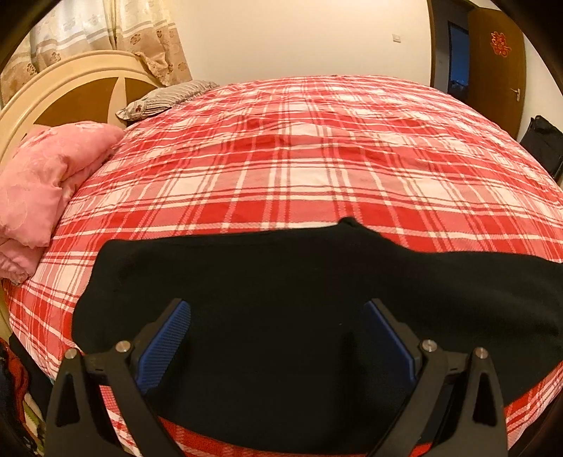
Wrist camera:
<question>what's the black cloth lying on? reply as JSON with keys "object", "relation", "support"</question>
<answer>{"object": "black cloth", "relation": "on", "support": "red-and-white plaid bedding"}</answer>
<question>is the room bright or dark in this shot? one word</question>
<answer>Bright</answer>
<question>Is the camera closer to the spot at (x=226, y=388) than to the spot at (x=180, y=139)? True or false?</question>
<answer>true</answer>
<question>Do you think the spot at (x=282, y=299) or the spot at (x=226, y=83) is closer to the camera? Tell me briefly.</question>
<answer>Looks like the spot at (x=282, y=299).</answer>
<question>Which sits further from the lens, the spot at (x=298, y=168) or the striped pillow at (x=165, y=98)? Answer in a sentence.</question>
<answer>The more distant is the striped pillow at (x=165, y=98).</answer>
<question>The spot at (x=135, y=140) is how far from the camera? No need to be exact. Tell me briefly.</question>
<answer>Somewhere near 52 cm.</answer>
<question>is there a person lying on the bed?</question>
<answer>No, nobody is lying on the bed.</answer>
